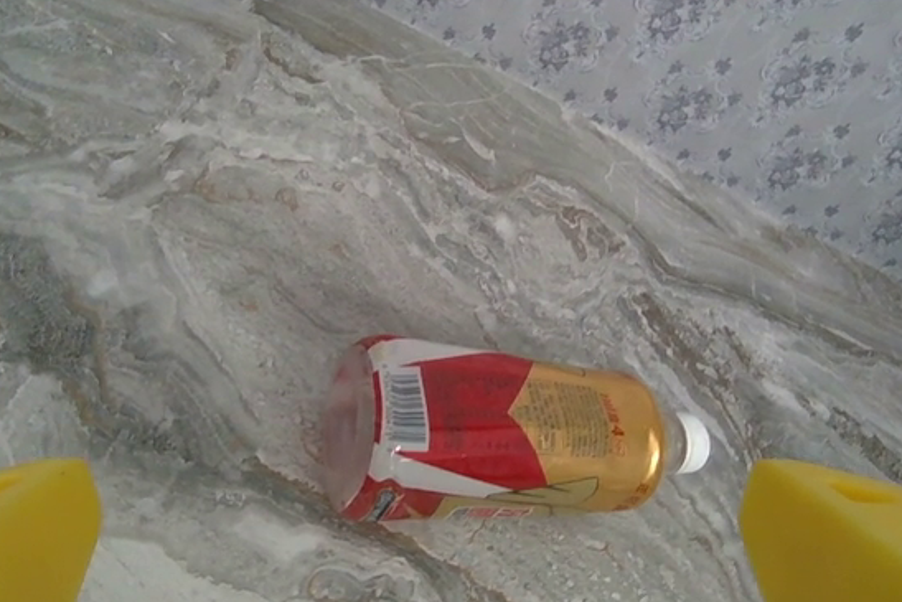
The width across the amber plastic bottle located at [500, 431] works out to 6.1 centimeters.
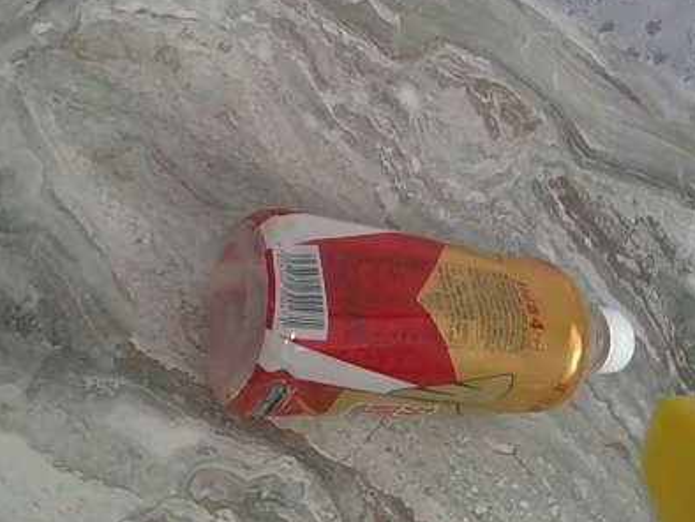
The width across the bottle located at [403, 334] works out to 6.3 centimeters.
